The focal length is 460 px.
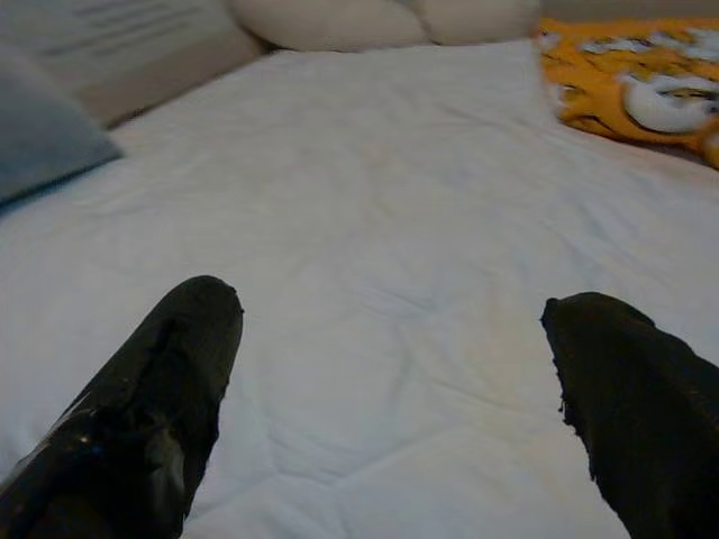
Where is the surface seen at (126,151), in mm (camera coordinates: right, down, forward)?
(-372, -186, 733)

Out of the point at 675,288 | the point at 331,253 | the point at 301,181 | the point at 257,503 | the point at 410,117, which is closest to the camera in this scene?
the point at 257,503

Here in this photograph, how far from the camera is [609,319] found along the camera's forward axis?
85 millimetres

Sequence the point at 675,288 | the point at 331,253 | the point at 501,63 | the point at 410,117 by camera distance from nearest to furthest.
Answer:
1. the point at 675,288
2. the point at 331,253
3. the point at 410,117
4. the point at 501,63

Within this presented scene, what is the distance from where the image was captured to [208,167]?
63.3 cm

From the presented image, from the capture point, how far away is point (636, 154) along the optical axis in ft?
1.72

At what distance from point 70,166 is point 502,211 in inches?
22.73

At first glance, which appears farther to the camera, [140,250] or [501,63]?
[501,63]

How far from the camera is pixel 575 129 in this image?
1.974ft

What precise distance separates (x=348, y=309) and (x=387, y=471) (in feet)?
0.45

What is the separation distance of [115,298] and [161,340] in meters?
0.40

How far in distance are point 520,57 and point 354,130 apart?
44.8 cm

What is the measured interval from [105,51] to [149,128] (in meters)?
0.19

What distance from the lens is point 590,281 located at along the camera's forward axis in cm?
36.3

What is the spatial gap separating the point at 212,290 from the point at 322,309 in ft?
0.92

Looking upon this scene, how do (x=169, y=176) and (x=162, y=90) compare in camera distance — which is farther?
(x=162, y=90)

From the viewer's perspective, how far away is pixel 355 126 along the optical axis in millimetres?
709

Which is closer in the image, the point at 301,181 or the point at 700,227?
the point at 700,227

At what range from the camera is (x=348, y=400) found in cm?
30.2

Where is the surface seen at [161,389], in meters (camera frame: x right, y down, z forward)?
(-0.028, 0.017, 0.065)

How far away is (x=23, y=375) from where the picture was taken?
0.36 m

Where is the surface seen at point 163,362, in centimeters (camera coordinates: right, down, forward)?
(-2.9, 1.4, 6.8)

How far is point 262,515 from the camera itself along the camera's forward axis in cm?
26.6
